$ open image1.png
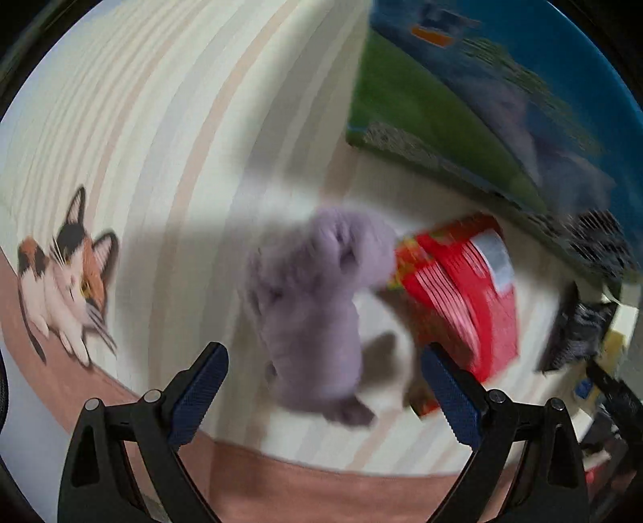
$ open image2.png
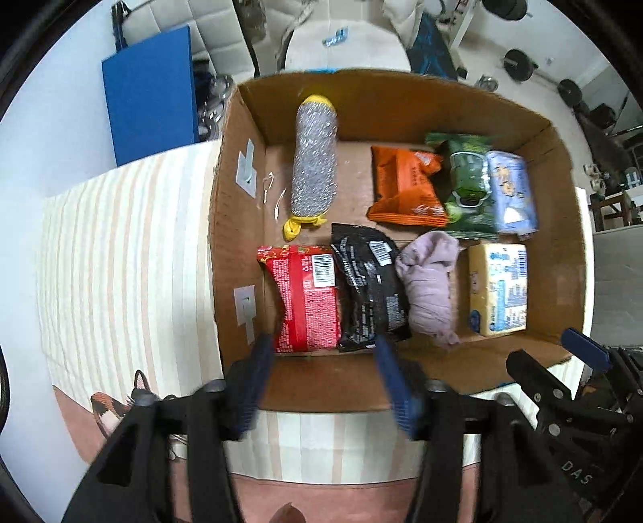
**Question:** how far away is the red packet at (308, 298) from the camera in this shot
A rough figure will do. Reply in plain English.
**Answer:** The camera is separated from the red packet at (308, 298) by 0.21 m.

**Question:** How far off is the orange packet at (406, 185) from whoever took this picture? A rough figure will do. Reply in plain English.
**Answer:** From where the picture was taken, the orange packet at (406, 185) is about 0.21 m away.

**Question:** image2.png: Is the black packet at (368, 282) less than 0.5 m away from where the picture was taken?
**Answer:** yes

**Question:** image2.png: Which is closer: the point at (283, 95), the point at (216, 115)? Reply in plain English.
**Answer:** From the camera's viewpoint, the closer of the point at (283, 95) and the point at (216, 115) is the point at (283, 95).

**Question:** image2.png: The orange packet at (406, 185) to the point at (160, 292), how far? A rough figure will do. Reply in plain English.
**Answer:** distance from the orange packet at (406, 185) to the point at (160, 292) is roughly 0.31 m

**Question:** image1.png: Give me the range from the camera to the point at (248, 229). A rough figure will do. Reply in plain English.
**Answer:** Looking through the camera, the point at (248, 229) is about 0.13 m away.

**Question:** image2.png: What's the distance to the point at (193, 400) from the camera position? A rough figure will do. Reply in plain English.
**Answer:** The distance between the camera and the point at (193, 400) comes out to 0.07 m.

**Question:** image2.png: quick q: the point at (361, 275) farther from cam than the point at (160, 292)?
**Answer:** no

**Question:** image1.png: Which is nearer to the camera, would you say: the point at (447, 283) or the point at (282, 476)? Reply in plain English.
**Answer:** When the point at (447, 283) and the point at (282, 476) are compared by distance to the camera, the closer is the point at (447, 283).

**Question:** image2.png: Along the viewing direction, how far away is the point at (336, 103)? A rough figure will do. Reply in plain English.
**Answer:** The estimated depth of the point at (336, 103) from the camera is 0.19 m.

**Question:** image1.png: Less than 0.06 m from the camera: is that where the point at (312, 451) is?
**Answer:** no

